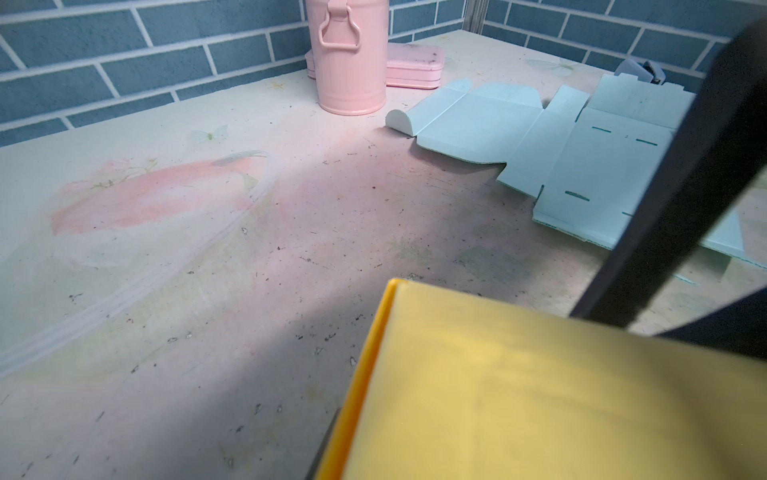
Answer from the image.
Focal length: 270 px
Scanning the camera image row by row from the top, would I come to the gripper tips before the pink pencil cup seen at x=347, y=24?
no
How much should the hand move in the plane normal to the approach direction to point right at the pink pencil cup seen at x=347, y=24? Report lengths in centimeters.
2.2cm left; 16.8cm up
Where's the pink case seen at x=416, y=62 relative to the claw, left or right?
right
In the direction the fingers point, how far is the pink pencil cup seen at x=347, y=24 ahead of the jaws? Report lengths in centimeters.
28.7cm
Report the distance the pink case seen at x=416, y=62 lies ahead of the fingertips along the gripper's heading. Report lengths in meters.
0.389m
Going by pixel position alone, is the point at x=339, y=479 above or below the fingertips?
below
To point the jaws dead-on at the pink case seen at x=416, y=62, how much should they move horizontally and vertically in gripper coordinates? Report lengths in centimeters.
6.6cm right; 15.2cm up
